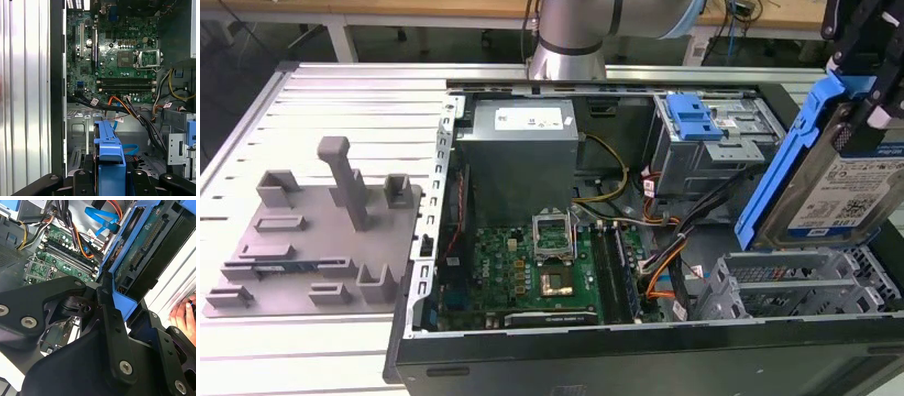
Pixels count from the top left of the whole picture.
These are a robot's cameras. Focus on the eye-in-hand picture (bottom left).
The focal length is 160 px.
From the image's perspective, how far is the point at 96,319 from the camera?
0.10m

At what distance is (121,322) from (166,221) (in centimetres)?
7.4

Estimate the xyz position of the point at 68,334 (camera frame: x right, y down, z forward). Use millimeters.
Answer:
(-86, 108, 488)

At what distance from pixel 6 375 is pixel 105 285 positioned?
0.270 feet

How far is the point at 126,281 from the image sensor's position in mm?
127

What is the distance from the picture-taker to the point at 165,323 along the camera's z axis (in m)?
0.53

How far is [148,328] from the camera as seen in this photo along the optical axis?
10.8 cm

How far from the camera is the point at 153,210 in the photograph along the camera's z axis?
0.12 m

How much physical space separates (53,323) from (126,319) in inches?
2.15

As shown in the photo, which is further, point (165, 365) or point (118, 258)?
point (118, 258)

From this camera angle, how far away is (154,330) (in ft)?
0.32

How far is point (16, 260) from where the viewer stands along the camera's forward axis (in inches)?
14.87

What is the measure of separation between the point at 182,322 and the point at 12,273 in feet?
1.54

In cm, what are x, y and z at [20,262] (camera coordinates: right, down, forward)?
(-18.2, -8.4, 39.6)

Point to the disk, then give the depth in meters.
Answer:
[151,245], 0.113 meters

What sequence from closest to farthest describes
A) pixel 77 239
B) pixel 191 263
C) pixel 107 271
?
pixel 107 271 → pixel 77 239 → pixel 191 263

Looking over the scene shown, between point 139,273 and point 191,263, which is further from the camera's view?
point 191,263

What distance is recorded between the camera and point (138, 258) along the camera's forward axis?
0.12m
